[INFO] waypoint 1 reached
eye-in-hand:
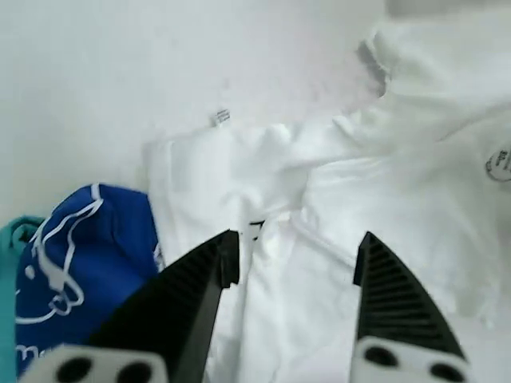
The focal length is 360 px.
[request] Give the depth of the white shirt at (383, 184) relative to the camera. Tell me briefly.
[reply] 10.2 inches.
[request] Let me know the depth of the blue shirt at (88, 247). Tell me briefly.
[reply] The camera is 10.3 inches from the blue shirt at (88, 247).
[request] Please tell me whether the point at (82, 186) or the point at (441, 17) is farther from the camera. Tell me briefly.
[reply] Probably the point at (82, 186).
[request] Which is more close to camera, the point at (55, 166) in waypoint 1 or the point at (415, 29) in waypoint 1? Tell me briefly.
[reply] The point at (415, 29) in waypoint 1 is nearer the lens.
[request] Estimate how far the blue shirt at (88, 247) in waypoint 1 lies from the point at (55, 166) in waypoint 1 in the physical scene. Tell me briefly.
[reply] About 3.5 inches, straight-line.
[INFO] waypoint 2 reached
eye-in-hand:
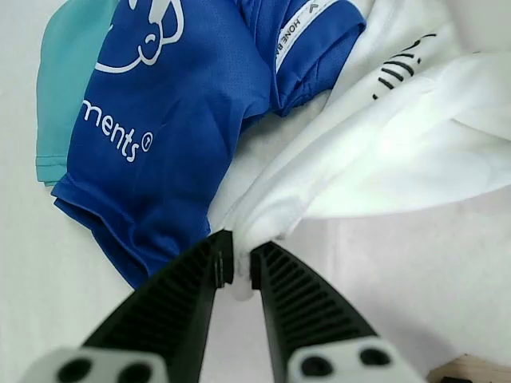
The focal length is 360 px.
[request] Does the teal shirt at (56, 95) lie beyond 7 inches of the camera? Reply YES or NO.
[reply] YES
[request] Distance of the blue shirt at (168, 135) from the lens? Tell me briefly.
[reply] Close to 8.1 inches.
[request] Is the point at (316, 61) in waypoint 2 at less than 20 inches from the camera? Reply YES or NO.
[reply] YES
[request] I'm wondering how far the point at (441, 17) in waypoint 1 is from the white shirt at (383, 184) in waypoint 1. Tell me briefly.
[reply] ~4.6 inches
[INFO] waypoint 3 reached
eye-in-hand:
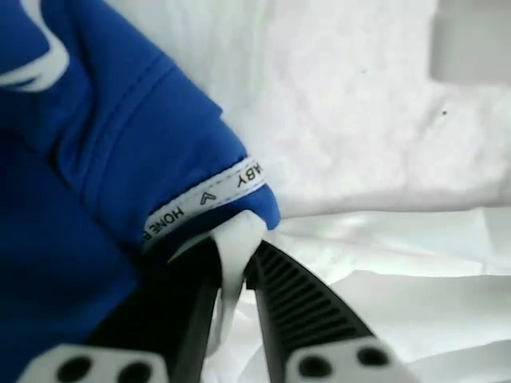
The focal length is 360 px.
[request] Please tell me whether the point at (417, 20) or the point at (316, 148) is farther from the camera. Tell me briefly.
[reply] It's the point at (316, 148).
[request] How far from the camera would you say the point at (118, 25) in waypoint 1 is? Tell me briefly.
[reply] 11.1 inches from the camera.
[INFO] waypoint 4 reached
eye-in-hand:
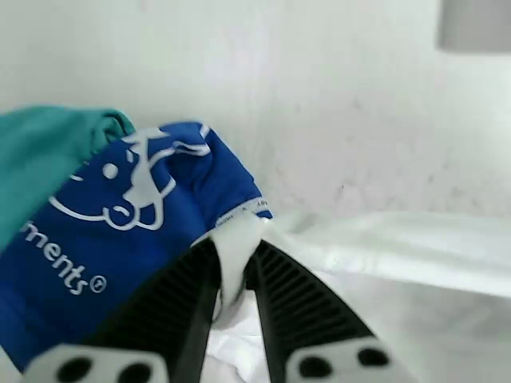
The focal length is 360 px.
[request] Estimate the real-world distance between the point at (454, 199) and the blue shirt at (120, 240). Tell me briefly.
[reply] That's roughly 9.8 inches.
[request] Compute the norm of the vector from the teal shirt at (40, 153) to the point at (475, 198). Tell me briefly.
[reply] Roughly 13.1 inches in a straight line.
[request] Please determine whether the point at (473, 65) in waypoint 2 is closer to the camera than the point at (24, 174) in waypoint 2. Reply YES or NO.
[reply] YES
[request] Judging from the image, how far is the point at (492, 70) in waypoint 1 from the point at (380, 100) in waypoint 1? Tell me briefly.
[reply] I'd say 2.9 inches.
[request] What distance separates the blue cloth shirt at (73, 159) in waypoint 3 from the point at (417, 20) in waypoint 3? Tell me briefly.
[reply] 4.1 inches or so.
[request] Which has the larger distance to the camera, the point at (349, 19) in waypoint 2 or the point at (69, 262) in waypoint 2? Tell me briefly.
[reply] The point at (69, 262) in waypoint 2 is farther.
